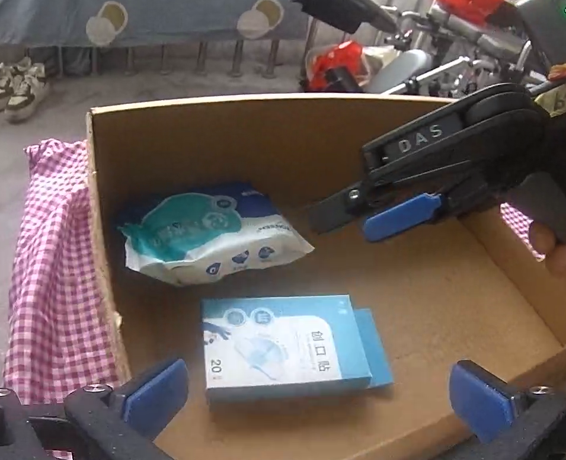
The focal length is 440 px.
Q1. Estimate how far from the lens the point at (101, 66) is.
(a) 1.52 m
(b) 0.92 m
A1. a

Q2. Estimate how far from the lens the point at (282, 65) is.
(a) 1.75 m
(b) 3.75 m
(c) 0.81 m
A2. a

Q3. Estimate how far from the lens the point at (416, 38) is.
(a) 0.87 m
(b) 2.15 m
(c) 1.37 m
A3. c

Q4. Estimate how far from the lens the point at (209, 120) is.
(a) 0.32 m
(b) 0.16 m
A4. a

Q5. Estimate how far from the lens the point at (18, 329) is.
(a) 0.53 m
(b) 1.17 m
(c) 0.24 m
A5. c

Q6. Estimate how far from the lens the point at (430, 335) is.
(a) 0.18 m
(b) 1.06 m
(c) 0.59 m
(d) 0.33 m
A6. d

